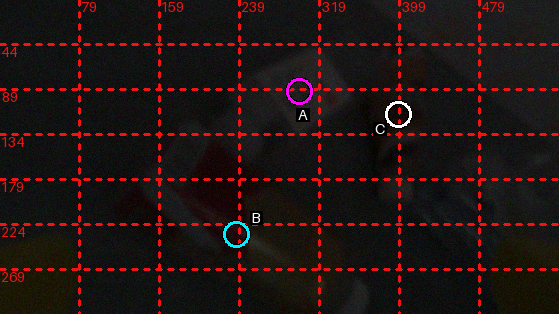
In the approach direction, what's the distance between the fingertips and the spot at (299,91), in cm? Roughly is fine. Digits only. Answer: 23
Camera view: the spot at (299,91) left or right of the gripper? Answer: right
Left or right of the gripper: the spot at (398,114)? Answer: right
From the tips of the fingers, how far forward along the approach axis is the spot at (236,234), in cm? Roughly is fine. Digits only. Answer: 11
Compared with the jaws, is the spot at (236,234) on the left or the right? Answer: left
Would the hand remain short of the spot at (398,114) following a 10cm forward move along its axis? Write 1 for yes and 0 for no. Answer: 1
